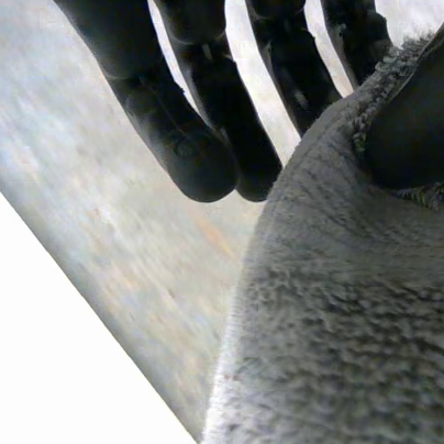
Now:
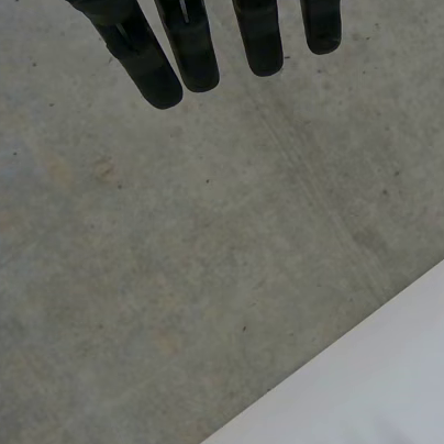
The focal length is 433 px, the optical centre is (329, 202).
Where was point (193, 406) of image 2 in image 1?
out of view
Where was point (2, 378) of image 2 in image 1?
out of view
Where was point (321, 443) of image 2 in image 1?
out of view
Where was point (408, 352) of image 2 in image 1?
out of view
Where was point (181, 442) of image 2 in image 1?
out of view
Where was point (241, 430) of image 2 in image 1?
out of view
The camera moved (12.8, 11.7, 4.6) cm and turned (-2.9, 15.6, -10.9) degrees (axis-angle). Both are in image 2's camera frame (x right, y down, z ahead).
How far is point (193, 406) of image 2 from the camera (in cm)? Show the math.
In image 1: out of view, so can't triangulate
Depth ≈ 62.2 cm
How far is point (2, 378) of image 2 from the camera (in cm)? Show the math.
In image 1: out of view, so can't triangulate
Depth ≈ 56.7 cm
